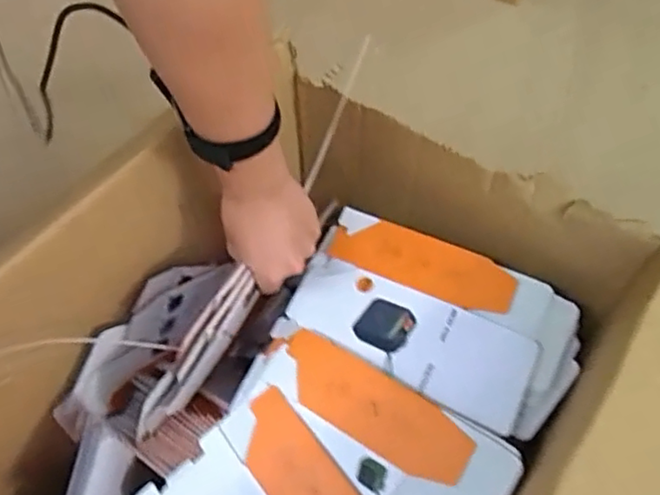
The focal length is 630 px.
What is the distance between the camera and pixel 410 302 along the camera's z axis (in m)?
0.601

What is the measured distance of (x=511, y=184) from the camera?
567 millimetres

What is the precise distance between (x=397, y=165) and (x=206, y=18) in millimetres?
332

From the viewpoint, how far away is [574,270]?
22.75 inches

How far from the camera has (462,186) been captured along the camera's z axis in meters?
0.609

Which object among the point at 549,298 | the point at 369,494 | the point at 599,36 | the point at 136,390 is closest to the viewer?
the point at 369,494

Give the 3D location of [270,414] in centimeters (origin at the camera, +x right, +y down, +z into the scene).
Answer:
(-5.2, 14.5, 55.6)

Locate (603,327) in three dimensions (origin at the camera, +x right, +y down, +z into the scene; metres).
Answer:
(0.246, 0.072, 0.558)

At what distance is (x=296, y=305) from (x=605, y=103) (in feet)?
4.671

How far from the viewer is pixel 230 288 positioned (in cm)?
55.3

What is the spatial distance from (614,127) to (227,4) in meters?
1.601

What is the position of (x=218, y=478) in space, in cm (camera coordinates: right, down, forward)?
(-9.5, 19.8, 55.2)

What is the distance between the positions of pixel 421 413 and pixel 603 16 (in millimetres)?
1495

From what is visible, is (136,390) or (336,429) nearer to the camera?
(336,429)

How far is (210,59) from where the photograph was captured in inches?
14.11

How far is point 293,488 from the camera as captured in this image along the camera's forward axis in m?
0.529

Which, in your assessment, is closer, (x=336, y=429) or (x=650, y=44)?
(x=336, y=429)

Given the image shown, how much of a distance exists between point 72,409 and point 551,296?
1.537ft

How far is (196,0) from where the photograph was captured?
12.91 inches

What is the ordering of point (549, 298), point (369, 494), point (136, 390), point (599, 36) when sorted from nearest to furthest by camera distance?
point (369, 494), point (549, 298), point (136, 390), point (599, 36)

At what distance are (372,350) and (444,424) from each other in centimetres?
9.6

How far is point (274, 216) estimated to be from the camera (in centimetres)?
52.3
